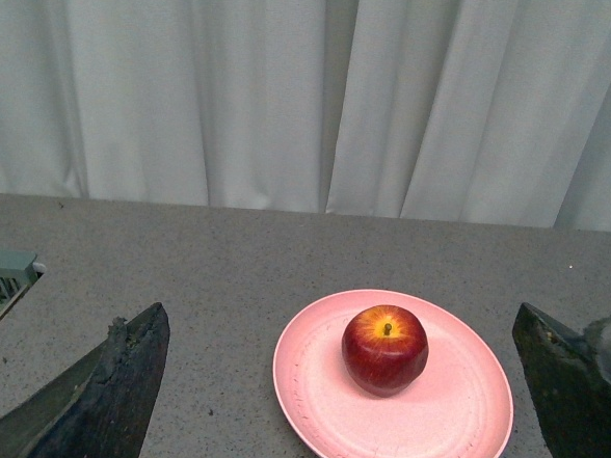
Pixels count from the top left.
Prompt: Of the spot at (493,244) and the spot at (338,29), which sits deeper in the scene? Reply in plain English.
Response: The spot at (493,244), by depth.

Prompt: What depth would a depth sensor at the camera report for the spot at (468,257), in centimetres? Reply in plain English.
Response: It's about 62.9cm away.

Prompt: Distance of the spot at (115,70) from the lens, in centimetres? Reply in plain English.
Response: About 59.2cm from the camera.

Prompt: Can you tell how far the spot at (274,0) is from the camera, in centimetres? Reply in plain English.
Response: Roughly 53.6cm.

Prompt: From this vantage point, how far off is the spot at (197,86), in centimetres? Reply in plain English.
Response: Looks like 61.0cm.

